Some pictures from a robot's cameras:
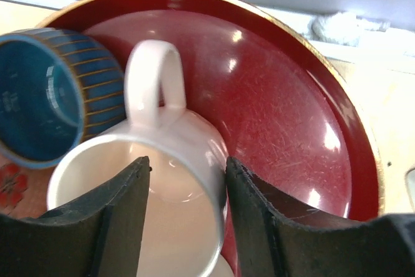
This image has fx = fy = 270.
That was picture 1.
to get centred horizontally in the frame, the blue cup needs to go right.
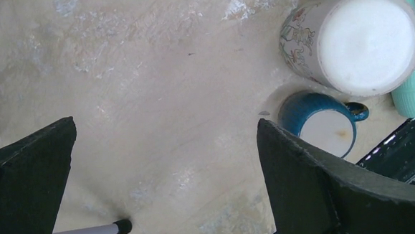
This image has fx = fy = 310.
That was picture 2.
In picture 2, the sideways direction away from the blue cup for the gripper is left.
